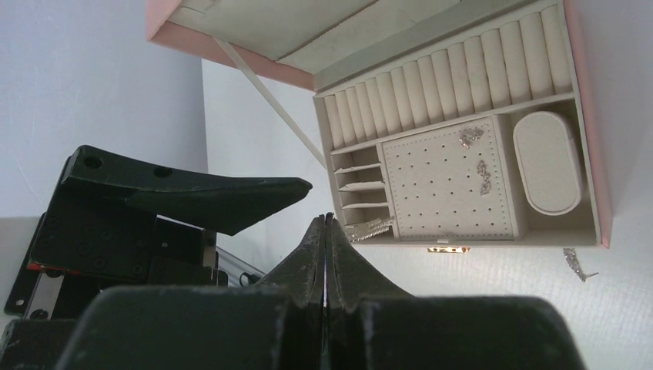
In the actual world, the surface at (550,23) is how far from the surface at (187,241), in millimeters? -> Roughly 278 millimeters.
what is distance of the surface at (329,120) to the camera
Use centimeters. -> 36.1 centimeters, roughly.
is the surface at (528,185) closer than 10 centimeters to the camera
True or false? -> false
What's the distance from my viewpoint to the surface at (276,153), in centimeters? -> The depth is 54.2 centimeters.
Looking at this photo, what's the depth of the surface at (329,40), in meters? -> Close to 0.286 meters.
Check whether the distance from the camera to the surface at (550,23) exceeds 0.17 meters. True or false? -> true
